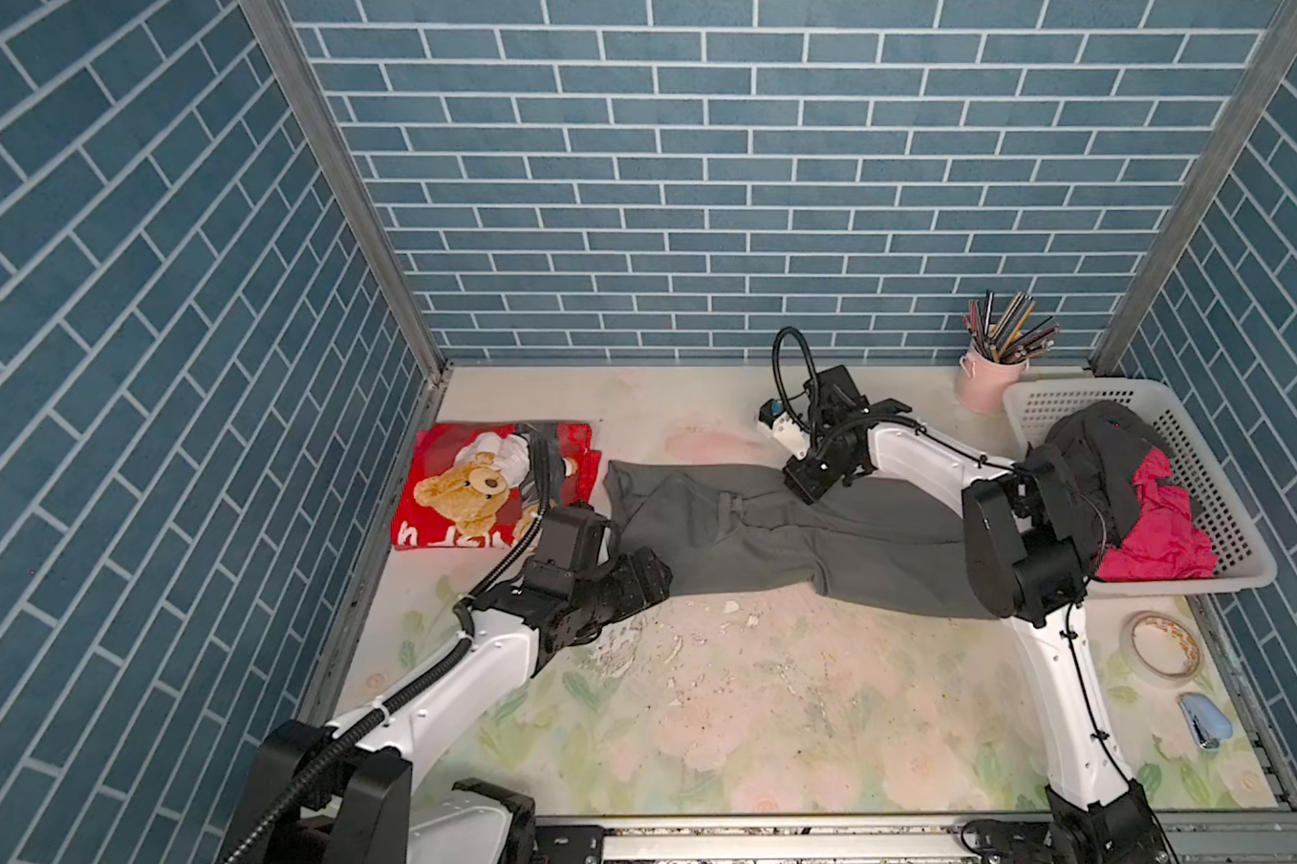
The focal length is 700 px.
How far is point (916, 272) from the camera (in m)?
1.125
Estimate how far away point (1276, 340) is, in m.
0.874
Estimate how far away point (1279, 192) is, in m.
0.873
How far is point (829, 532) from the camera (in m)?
1.022
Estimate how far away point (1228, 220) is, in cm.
96.6
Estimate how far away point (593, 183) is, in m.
1.000
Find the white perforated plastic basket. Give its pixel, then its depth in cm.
(1243, 560), 91.4 cm
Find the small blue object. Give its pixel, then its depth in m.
(1208, 725), 0.825 m
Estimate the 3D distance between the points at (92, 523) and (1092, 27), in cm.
115.8
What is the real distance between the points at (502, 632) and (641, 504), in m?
0.451
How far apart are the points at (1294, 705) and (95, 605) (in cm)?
127.0
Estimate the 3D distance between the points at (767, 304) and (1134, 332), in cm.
62.5
